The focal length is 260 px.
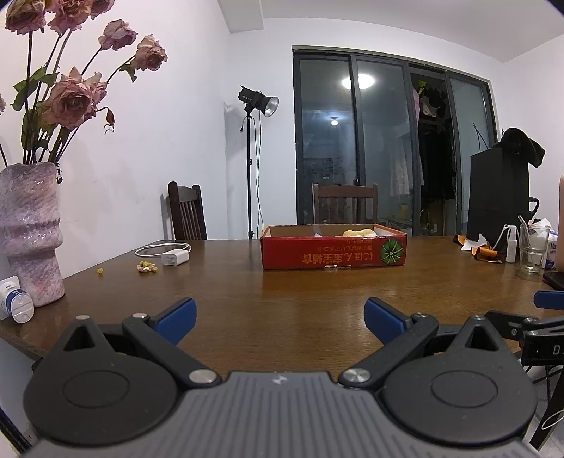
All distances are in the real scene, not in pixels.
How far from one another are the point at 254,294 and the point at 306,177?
2016 millimetres

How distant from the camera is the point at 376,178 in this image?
7.552 feet

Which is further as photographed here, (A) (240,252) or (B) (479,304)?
(A) (240,252)

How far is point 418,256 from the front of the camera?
0.63 meters

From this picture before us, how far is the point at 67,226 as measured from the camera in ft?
1.57

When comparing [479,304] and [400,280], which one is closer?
[479,304]

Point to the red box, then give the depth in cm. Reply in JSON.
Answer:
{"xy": [333, 252], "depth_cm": 54.8}

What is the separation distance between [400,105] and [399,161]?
584mm

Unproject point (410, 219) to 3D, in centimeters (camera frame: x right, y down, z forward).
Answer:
(126.1, -15.4, 234.6)

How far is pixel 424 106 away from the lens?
8.880ft

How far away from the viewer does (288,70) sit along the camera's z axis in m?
2.06

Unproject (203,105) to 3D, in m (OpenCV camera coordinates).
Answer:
(-0.499, -0.832, 1.489)

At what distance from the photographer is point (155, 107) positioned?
2.909 ft

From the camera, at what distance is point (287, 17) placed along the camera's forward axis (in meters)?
1.95

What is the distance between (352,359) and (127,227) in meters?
0.80

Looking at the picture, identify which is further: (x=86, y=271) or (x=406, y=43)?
(x=406, y=43)

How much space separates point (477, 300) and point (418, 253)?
1.153 feet

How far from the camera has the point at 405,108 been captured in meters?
2.17
